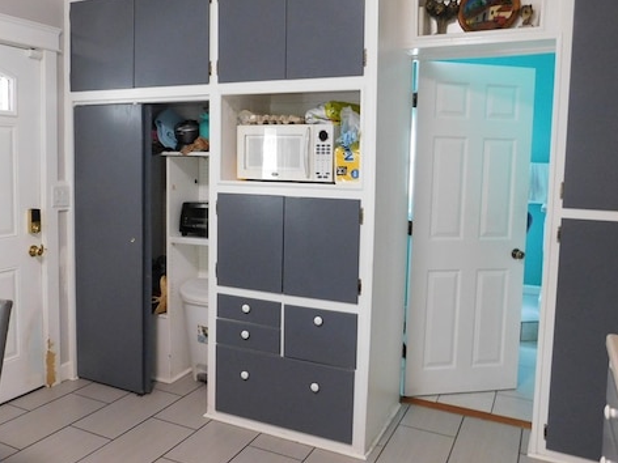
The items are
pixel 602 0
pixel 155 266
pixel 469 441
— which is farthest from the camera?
pixel 155 266

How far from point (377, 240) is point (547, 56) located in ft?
7.53

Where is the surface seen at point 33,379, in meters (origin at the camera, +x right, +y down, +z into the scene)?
(-1.65, 0.89, 3.11)

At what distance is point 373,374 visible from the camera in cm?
264

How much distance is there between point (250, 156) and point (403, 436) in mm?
1637

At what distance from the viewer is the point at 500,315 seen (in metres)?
3.23

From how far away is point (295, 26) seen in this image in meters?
2.49

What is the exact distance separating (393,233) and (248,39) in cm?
123

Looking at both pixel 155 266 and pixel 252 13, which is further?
pixel 155 266

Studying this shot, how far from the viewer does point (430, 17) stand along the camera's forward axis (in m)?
2.75

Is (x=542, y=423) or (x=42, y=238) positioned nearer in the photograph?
(x=542, y=423)

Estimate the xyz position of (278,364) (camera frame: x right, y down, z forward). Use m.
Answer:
(-0.16, 0.67, 2.72)

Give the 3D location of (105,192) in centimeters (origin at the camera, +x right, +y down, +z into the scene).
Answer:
(-121, -23, 307)

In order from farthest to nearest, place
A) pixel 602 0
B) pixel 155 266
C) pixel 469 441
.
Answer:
pixel 155 266, pixel 469 441, pixel 602 0

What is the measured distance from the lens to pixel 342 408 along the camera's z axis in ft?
8.53

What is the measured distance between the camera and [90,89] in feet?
9.95

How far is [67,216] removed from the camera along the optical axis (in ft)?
10.5

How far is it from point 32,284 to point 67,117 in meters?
1.03

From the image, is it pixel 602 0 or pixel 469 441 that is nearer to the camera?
pixel 602 0

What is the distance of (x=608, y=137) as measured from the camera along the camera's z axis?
7.64 feet

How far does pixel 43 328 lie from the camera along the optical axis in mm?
3151

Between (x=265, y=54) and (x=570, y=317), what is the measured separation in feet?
6.12

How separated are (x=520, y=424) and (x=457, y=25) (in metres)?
2.11
